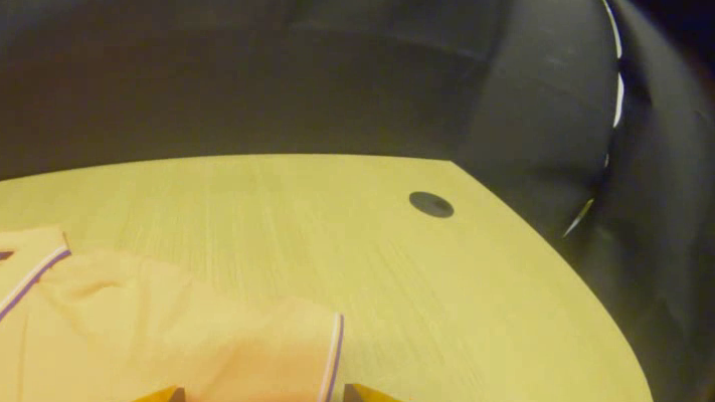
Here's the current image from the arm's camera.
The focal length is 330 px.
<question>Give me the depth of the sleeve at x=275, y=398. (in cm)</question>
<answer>about 12.4 cm</answer>
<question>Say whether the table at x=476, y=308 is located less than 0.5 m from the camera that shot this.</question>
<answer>yes</answer>
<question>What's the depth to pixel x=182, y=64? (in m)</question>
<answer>about 0.285 m</answer>
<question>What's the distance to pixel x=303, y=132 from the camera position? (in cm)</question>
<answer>about 40.2 cm</answer>
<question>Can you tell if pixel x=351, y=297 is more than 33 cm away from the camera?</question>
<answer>no</answer>
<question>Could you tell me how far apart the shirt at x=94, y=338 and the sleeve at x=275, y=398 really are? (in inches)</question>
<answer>about 4.5 in</answer>
